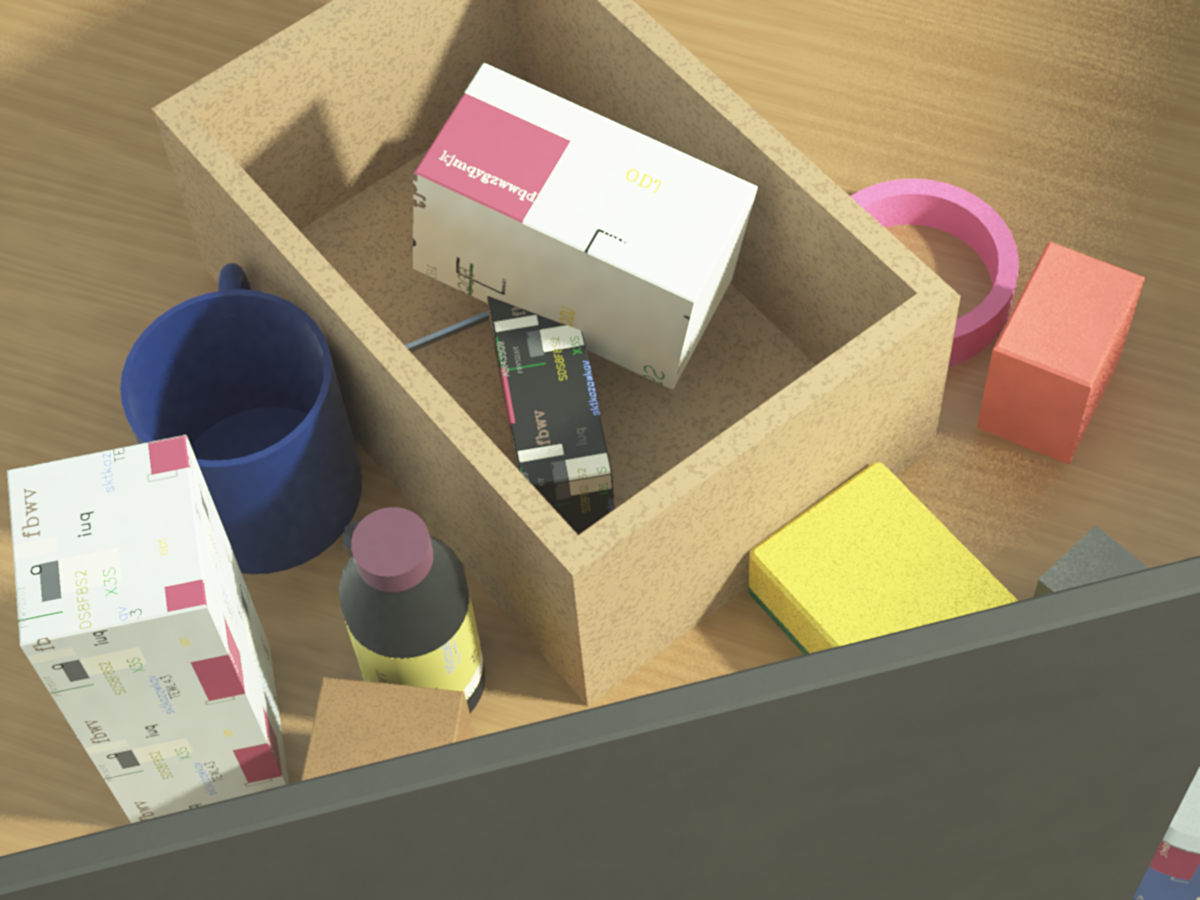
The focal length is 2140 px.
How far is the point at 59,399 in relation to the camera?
1.004m

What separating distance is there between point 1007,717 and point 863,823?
53mm

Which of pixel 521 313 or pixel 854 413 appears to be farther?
pixel 521 313

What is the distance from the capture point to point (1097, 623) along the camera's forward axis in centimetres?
44.1

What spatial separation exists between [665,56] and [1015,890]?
0.469 meters

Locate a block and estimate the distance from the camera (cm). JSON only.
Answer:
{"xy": [1058, 352], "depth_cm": 91.4}

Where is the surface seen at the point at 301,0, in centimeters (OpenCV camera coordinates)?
(-15.8, -23.7, 112.8)

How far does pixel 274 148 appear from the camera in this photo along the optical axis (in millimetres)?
990

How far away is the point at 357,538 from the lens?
816 mm

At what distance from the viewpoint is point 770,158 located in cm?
90.8

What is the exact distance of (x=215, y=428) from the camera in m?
0.987

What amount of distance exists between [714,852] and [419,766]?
100 mm

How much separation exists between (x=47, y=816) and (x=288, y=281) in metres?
0.247

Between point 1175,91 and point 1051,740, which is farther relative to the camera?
point 1175,91

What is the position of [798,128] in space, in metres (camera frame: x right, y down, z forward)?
(0.099, -0.161, 1.069)

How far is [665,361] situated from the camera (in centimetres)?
93.3

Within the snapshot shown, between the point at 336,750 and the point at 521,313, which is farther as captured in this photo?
the point at 521,313

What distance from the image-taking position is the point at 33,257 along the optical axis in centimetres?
104.7
